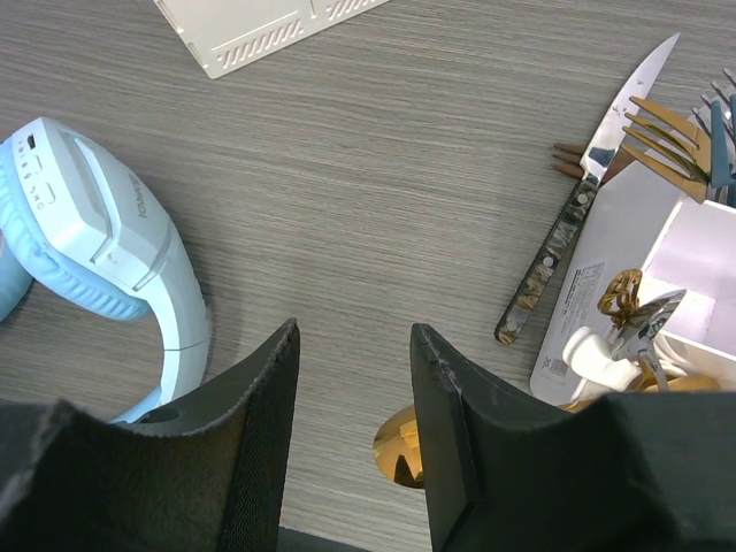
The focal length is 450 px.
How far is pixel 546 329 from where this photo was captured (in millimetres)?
281

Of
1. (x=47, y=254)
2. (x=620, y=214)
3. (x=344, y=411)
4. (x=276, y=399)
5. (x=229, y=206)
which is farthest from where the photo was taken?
(x=229, y=206)

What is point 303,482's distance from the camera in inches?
10.94

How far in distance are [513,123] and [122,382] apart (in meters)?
0.308

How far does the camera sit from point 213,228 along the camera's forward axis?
0.301 metres

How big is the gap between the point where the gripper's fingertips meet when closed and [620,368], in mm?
121

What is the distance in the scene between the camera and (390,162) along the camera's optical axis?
300 millimetres

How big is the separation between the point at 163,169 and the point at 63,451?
31.1 centimetres

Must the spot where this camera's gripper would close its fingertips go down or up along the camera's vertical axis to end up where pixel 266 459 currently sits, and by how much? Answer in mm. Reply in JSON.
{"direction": "down", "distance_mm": 19}

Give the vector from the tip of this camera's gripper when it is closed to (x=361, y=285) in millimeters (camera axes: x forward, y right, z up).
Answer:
(142, -1, 14)

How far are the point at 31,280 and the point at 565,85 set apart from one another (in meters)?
0.381

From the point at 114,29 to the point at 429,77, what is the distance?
0.231 meters

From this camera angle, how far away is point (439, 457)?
9.2 centimetres

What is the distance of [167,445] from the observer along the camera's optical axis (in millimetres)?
45

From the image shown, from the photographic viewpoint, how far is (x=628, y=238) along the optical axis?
8.22 inches

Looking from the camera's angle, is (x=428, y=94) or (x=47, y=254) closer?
(x=47, y=254)

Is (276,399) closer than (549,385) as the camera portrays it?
Yes

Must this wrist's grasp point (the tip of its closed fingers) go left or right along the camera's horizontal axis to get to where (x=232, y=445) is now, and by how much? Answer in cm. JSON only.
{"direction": "left", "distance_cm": 1.7}

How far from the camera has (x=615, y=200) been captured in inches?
9.70

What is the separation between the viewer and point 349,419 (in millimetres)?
281

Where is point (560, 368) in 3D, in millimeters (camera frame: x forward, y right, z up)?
(232, 99, -47)

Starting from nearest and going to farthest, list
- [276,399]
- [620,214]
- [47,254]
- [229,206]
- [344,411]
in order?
[276,399]
[47,254]
[620,214]
[344,411]
[229,206]

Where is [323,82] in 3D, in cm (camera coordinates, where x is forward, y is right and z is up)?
(31.0, -3.1, 13.5)

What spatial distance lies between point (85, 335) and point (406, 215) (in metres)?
0.226

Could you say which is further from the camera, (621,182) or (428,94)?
(428,94)

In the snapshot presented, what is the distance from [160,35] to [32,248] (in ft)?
0.643

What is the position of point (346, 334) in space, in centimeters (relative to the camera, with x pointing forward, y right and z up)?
(28.8, -1.4, -3.5)
